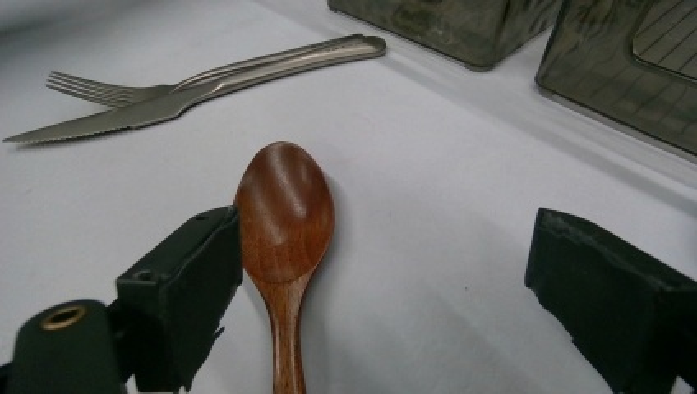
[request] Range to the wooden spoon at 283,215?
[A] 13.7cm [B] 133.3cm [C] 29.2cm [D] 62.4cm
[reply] A
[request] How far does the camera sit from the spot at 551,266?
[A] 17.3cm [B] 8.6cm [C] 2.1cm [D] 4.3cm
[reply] B
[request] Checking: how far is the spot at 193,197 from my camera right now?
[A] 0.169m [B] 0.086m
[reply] A
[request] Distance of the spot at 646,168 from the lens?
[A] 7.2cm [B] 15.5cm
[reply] B
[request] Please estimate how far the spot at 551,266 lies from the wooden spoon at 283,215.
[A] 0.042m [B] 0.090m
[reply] B
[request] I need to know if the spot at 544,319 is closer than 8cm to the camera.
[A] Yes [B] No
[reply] B
